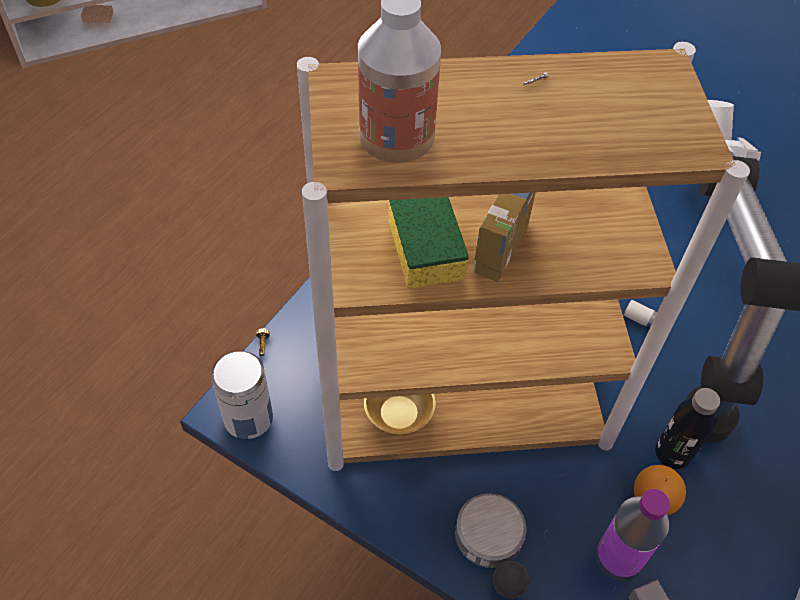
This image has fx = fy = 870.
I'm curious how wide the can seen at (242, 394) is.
About 0.062 m across.
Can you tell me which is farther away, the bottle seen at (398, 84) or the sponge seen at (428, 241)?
Farther: the sponge
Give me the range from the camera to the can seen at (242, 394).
Depth: 1.064 m.
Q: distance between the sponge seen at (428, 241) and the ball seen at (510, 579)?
Just about 0.427 m.
